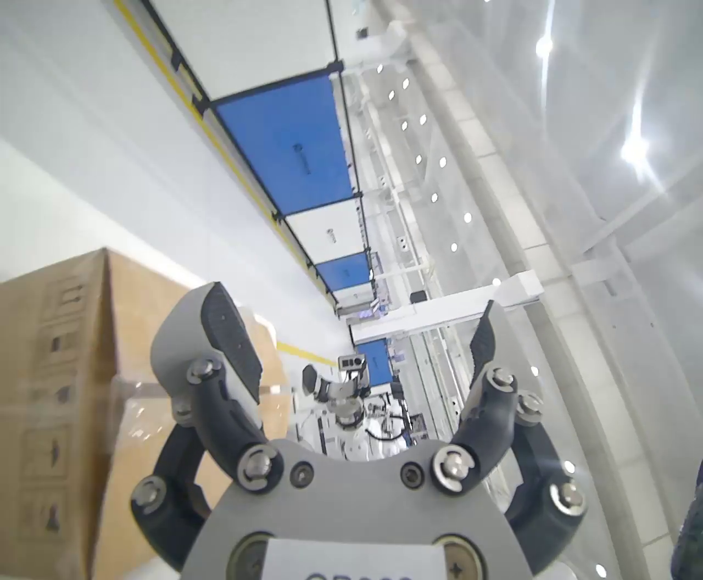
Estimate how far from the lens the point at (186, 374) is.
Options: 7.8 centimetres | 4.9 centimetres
7.8 centimetres
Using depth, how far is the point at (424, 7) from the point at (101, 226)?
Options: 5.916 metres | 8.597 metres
8.597 metres
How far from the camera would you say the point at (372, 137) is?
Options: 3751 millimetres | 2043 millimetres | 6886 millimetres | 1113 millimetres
6886 millimetres
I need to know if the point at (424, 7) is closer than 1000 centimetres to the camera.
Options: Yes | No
Yes
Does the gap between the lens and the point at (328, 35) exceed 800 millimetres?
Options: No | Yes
Yes
